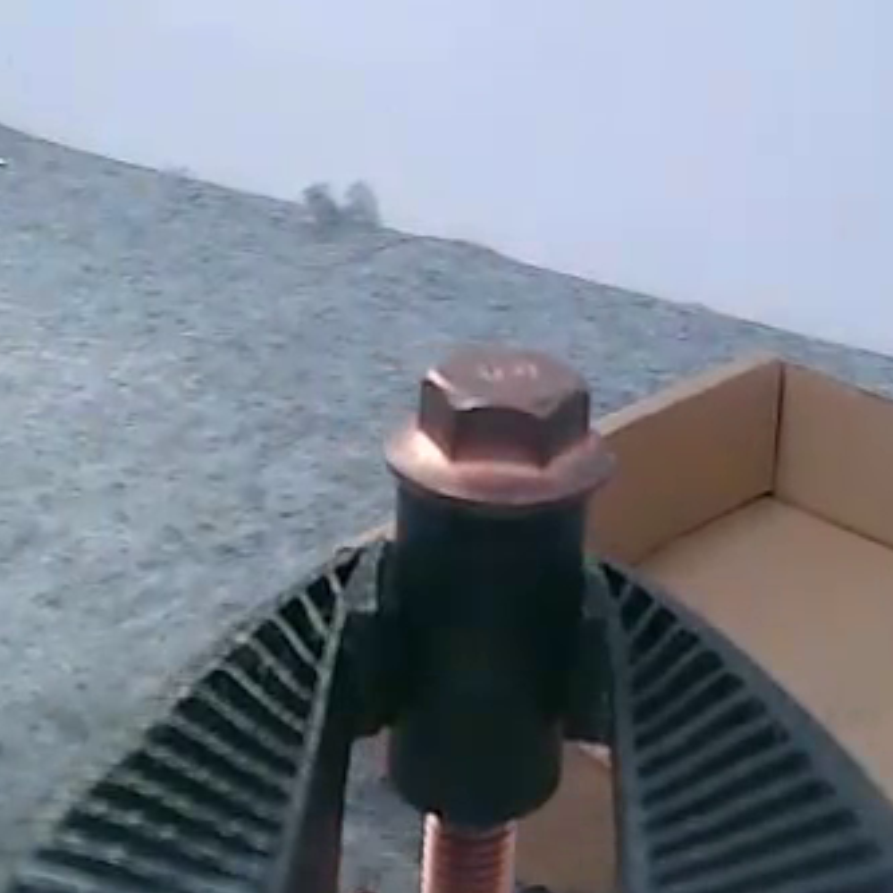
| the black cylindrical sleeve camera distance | 11 cm |
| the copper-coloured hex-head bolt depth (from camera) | 11 cm |
